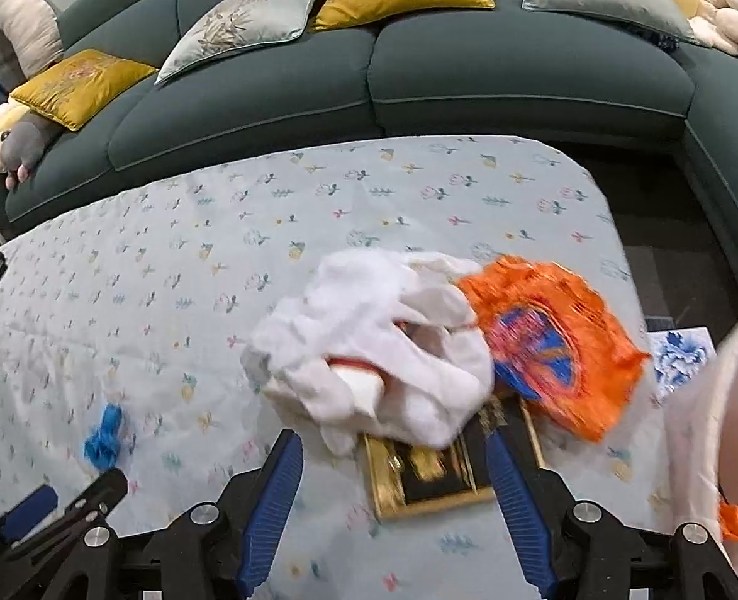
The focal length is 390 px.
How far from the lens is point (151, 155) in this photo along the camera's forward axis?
81.1cm

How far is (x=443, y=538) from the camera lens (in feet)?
0.581

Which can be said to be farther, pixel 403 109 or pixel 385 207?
pixel 403 109

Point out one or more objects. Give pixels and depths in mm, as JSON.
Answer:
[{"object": "crumpled orange plastic wrapper", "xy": [548, 339], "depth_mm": 215}, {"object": "black-and-gold flat box", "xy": [436, 471], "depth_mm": 188}, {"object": "floral tablecloth", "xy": [140, 308], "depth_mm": 322}]

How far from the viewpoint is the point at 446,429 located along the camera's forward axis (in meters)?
0.185

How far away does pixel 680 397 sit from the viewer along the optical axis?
0.631 ft

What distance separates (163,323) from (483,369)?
0.263 metres

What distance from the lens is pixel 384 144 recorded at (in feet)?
1.240

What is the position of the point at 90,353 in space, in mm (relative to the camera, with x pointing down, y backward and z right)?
(43, -308, -273)

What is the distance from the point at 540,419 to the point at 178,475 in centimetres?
23.8

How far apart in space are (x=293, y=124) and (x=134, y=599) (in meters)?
0.830

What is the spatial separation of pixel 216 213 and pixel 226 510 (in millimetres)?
344

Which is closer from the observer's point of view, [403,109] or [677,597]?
[677,597]

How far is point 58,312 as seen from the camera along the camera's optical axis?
14.03 inches

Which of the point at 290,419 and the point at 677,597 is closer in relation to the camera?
the point at 677,597

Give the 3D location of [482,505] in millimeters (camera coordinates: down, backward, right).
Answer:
(110, -183, 61)

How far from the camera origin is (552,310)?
8.63 inches

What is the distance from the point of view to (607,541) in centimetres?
5.8
